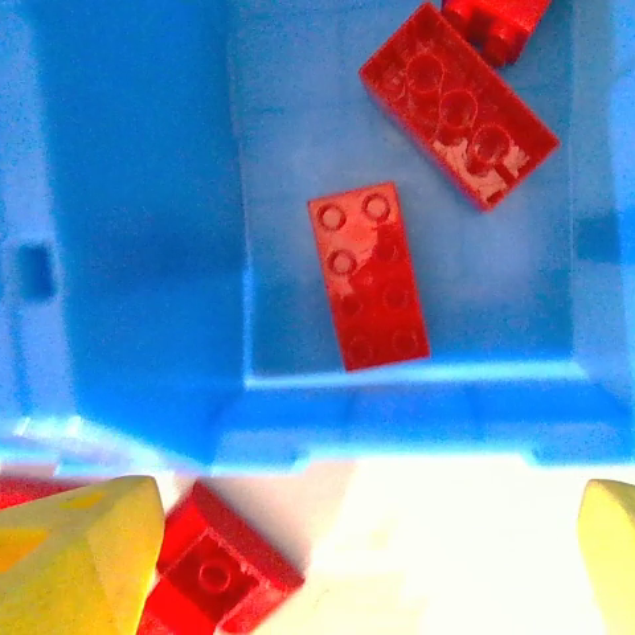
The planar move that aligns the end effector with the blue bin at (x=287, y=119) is 1 in left and 2 in up.
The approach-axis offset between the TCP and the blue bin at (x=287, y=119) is 6 in.
